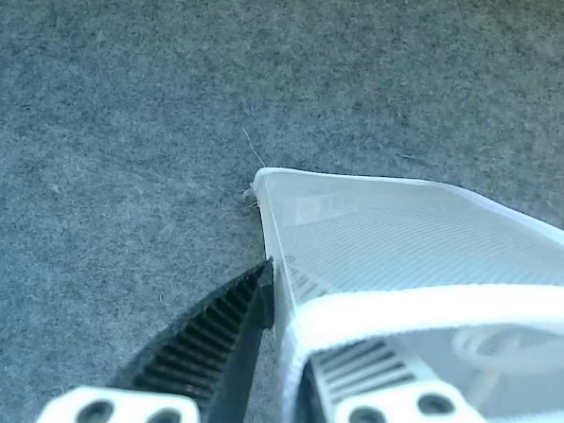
Could you work out the distance between the spot at (475, 167) and the spot at (1, 305)? Use millimeters.
=> 330
Could you work out the distance between the spot at (21, 79) and the spot at (305, 385)? Use millimeters.
=> 305
Could you work out the distance between the spot at (76, 137) and the spot at (344, 32)? Use millimeters.
=> 202
Can you tell how far the spot at (1, 305) is from the camera? Use millimeters.
=> 277
Guess how far the spot at (249, 140) is from the lens. Use millimeters.
=> 297
Depth reading at the spot at (344, 32)? Use millimeters.
=> 310
